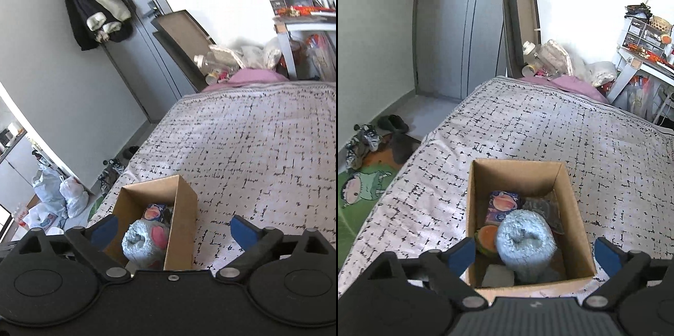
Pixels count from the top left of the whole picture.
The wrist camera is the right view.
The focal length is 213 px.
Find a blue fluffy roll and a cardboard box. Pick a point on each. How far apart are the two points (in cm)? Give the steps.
Blue fluffy roll: at (525, 241), depth ≈ 27.0 cm
Cardboard box: at (574, 216), depth ≈ 30.5 cm
Difference in the image plane ≈ 7.5 cm
Depth difference = 30.5 - 27.0 = 3.5 cm
Distance = sqrt(difference in the image plane^2 + depth difference^2) = sqrt(7.5^2 + 3.5^2) = 8.3 cm
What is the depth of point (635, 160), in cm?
53.7
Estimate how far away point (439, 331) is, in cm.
4.3
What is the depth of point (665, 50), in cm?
80.3
